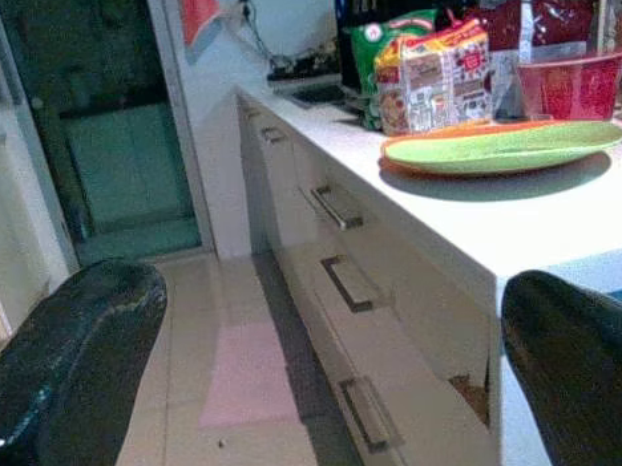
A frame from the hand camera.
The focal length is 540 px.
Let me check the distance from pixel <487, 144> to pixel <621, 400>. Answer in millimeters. 595 millimeters
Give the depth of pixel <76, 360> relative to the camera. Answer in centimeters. 6.5 centimeters
